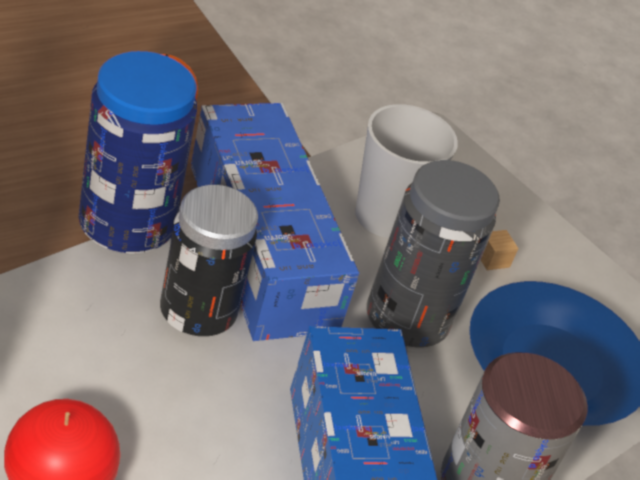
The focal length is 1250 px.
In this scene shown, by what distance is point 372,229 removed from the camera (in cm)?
108.1

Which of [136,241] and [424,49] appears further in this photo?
[424,49]

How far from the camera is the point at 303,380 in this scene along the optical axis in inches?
35.31

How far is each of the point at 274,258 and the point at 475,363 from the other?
191 millimetres

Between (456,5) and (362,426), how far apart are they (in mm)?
2012

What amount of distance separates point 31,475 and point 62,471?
0.066 feet

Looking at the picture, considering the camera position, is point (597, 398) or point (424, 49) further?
point (424, 49)

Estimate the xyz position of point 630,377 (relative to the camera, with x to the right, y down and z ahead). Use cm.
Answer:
(25.0, 11.1, 100.3)

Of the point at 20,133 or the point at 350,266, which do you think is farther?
the point at 20,133

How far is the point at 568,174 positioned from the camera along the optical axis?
2368 millimetres

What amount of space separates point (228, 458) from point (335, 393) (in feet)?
0.315

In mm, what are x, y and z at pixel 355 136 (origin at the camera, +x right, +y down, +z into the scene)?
(66, -192, 2313)

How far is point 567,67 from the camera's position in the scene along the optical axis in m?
2.637

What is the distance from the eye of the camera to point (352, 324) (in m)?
1.000

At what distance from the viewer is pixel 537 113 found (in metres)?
2.492

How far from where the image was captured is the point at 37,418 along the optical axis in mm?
792

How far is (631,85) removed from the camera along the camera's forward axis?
2640 mm
